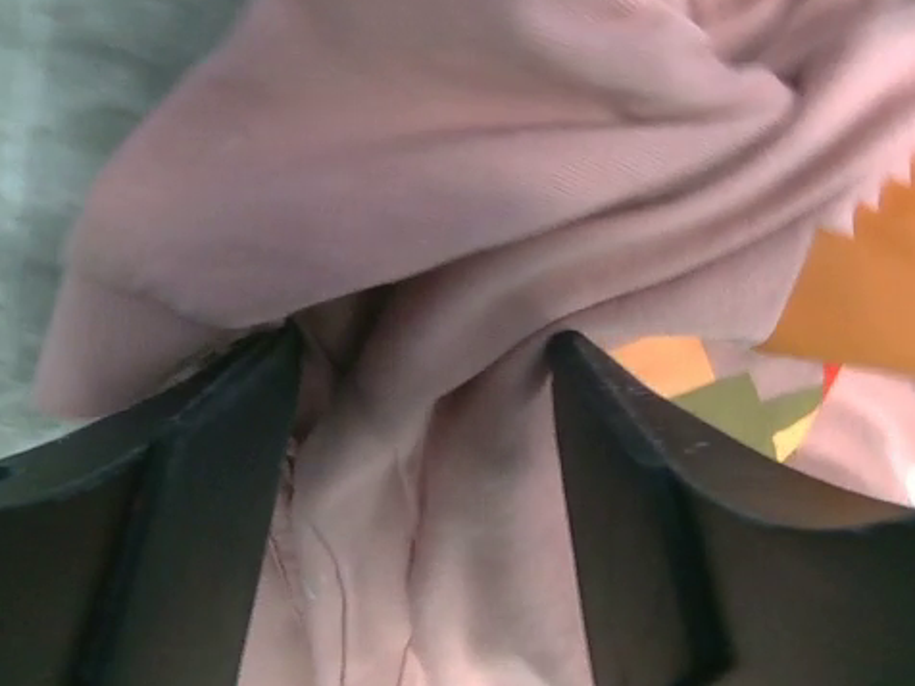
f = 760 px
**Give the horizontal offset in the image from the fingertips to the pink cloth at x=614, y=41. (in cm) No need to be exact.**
right: 3 cm

